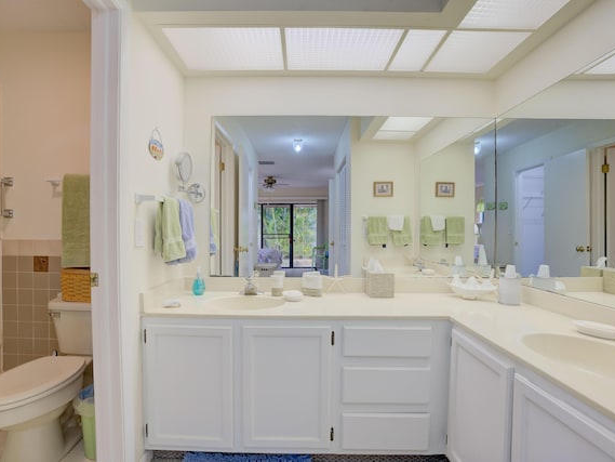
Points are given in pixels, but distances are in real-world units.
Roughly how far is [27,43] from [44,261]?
1.47 metres

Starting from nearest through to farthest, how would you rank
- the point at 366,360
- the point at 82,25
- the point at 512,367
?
1. the point at 512,367
2. the point at 366,360
3. the point at 82,25

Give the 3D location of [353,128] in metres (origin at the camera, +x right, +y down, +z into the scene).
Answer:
(0.32, -0.71, 2.18)

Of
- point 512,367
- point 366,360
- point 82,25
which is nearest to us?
point 512,367

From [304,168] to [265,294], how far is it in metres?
1.03

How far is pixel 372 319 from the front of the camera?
5.27ft

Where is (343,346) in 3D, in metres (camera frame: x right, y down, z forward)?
(0.18, 0.59, 1.60)

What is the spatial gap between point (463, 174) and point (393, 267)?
0.81 meters

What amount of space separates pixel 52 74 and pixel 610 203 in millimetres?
3235

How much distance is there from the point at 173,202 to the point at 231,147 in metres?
0.73

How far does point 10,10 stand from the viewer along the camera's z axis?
1821mm

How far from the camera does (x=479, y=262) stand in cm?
218

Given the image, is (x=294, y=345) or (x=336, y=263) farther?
(x=336, y=263)

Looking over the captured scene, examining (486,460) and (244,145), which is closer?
(486,460)

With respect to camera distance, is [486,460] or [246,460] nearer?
[486,460]

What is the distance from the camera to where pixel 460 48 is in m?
1.82

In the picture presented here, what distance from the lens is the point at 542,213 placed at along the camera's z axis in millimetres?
1730

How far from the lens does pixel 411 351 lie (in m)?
1.60

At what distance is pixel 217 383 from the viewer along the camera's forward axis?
161 cm

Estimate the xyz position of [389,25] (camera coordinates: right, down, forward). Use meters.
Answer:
(0.42, -1.06, 1.63)

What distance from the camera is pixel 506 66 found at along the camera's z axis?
1994 mm

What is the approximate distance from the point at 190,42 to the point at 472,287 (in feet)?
7.30

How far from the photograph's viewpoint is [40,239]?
2.08 meters
